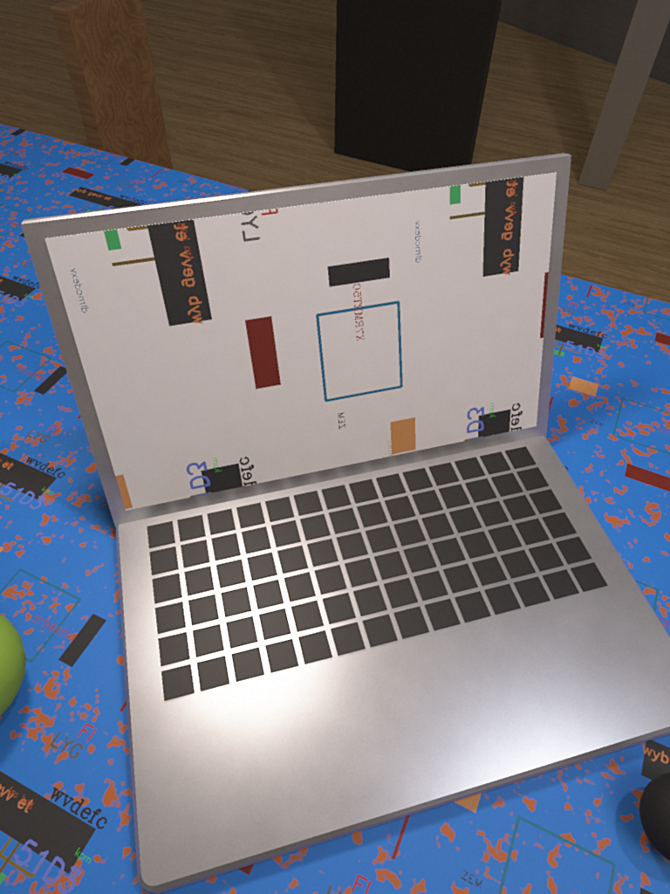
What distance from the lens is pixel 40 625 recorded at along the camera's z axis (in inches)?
14.74

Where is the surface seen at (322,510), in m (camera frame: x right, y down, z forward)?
(-0.008, 0.041, 0.413)

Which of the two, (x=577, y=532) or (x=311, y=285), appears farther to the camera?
(x=577, y=532)

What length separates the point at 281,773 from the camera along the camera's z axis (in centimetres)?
31.5

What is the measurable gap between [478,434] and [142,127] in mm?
1496

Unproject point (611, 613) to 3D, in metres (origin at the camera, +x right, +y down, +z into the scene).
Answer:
(0.161, 0.097, 0.372)

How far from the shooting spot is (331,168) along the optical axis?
2021mm

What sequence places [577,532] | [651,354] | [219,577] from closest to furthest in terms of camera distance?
[219,577], [577,532], [651,354]

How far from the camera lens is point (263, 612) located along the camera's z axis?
36.9 cm

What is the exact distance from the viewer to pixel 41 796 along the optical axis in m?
0.32

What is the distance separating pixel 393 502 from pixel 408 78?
1.77m

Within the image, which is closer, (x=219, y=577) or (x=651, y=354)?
(x=219, y=577)

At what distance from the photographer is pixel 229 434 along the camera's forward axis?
1.295ft

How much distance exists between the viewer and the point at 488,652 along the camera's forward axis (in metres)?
0.36

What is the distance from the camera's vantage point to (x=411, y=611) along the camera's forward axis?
0.37 meters

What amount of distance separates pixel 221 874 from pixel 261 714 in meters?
0.07

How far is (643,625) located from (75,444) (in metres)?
0.39

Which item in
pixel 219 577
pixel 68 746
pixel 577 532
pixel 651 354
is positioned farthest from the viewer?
pixel 651 354

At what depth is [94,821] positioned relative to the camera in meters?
0.31

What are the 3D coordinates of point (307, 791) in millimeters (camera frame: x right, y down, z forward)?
(-13, 168, 311)

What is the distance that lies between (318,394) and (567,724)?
0.755 ft

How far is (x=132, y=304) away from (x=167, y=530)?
142 mm

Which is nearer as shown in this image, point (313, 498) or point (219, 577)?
point (219, 577)
